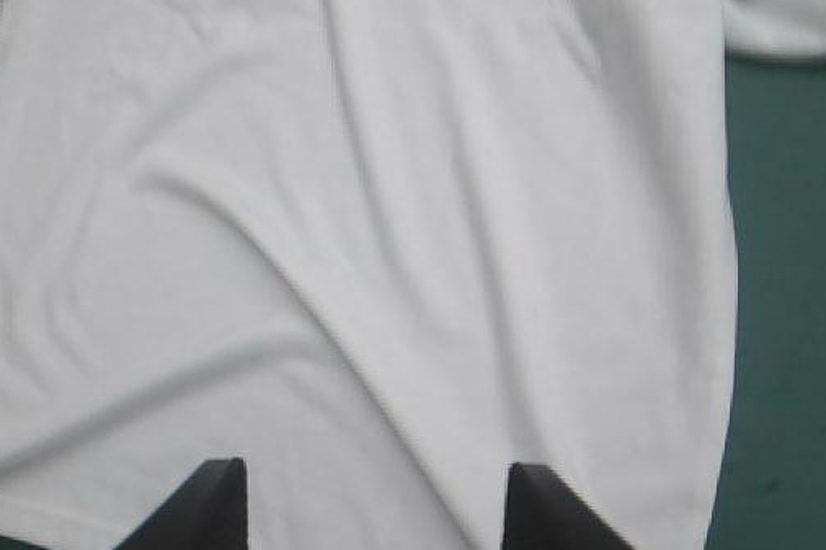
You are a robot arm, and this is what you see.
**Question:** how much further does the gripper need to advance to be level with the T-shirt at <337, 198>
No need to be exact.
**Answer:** The along-axis distance from the fingertips to the T-shirt at <337, 198> works out to 33 centimeters.

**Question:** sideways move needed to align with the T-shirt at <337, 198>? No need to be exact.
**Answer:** The sideways correction needed to align the end effector with the T-shirt at <337, 198> is 2 centimeters left.

